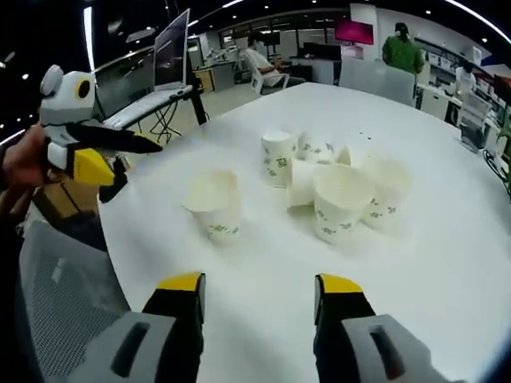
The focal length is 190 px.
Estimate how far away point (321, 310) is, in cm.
7.0
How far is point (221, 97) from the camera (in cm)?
373.4
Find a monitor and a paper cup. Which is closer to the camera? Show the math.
Monitor: pixel (170, 50), depth ≈ 42.2 cm
Paper cup: pixel (213, 200), depth ≈ 20.5 cm
Compare the depths: 20.5 < 42.2
Closer: paper cup
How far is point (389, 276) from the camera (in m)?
0.17
